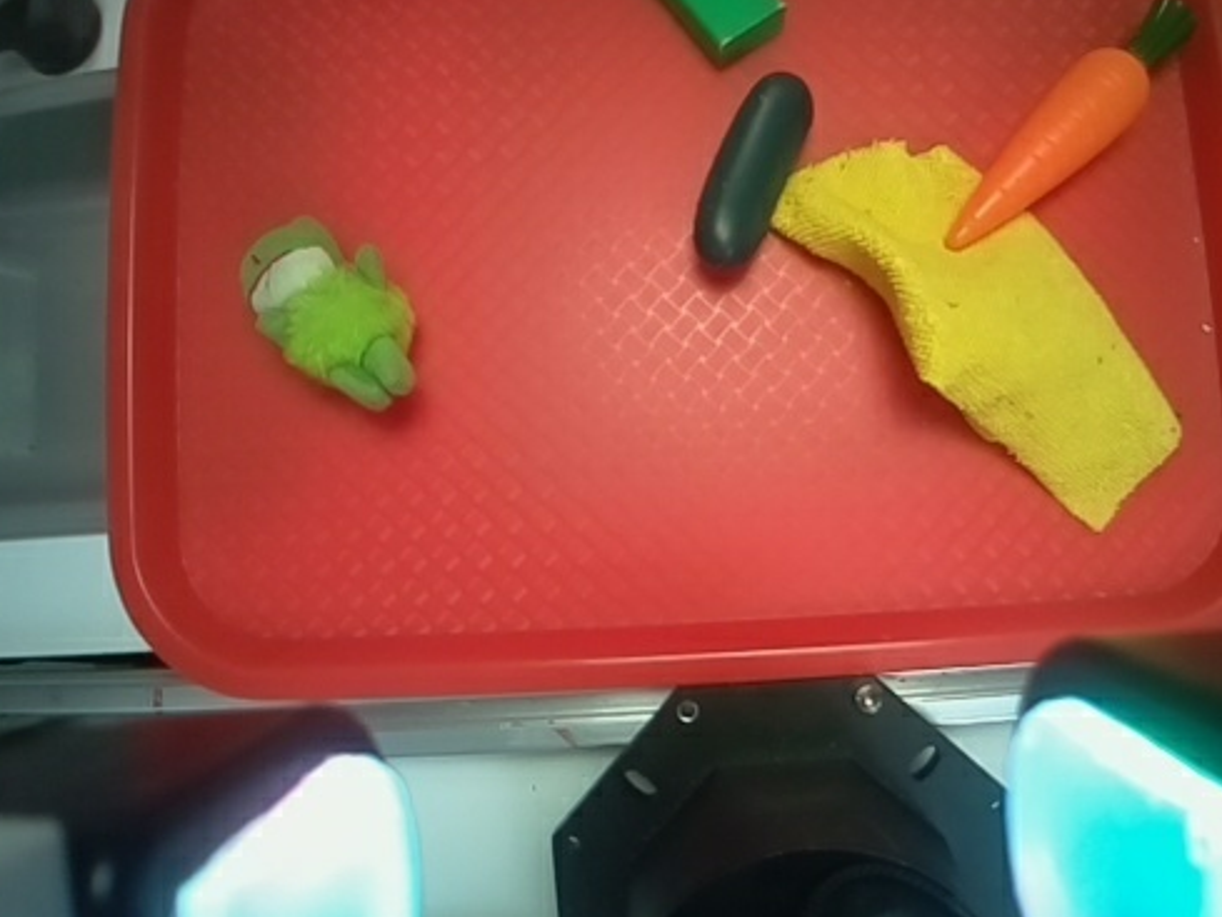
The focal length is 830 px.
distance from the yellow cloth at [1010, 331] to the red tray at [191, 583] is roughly thirty centimetres
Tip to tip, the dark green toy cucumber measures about seven centimetres.
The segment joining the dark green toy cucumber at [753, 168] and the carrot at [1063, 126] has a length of eleven centimetres.
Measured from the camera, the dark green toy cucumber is twenty-eight centimetres away.
